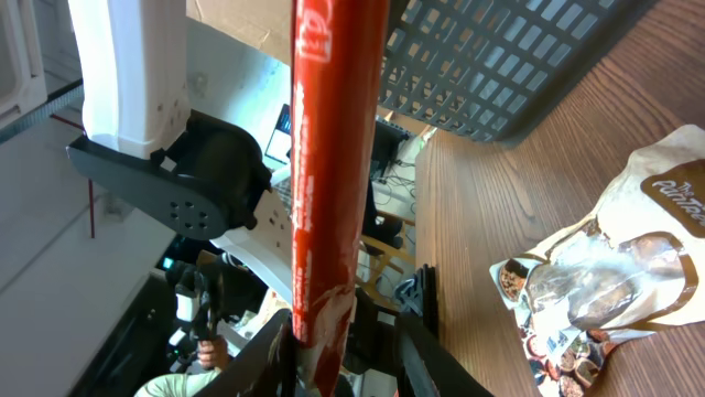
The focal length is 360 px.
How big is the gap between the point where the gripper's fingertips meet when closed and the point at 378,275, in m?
2.356

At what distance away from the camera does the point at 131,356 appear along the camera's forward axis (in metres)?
3.532

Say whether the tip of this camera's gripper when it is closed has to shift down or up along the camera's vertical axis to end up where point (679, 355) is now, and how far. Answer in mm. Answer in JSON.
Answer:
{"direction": "down", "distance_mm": 72}

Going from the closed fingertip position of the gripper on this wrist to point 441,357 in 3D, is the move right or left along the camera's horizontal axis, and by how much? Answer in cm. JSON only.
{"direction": "right", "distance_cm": 1.7}

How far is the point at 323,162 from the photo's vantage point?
0.060 metres

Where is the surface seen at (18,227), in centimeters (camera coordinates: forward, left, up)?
(314.6, 294.5, -27.3)

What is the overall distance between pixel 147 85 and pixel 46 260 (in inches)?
167.74

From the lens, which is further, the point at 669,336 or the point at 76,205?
the point at 76,205

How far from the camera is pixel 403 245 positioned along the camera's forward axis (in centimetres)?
225.1

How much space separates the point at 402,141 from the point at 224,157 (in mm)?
3435

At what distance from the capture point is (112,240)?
12.394 feet

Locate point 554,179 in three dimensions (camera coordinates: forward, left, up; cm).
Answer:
(41.8, -24.1, 2.1)

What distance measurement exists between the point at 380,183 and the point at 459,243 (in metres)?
2.922

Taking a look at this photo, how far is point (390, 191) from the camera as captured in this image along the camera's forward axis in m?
3.258

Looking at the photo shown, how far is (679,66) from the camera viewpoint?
0.330m

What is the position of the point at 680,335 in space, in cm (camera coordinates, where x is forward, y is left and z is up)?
(24.2, -22.5, -9.5)

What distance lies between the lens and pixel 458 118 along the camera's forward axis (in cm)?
48.5

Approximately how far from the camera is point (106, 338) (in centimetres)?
347.1

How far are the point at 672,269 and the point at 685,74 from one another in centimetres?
19.8

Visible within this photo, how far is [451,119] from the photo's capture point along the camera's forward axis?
488 mm

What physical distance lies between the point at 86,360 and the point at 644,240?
4.396m

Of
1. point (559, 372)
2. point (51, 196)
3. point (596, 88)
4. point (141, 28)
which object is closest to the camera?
point (141, 28)

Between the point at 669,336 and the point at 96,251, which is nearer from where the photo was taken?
the point at 669,336

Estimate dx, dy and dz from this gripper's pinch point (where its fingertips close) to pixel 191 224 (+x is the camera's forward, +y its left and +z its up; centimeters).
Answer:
(19.6, 12.9, 1.2)

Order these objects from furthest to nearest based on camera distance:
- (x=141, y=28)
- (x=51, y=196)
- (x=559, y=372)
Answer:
1. (x=51, y=196)
2. (x=559, y=372)
3. (x=141, y=28)

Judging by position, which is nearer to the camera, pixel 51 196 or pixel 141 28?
pixel 141 28

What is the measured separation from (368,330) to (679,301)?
294 mm
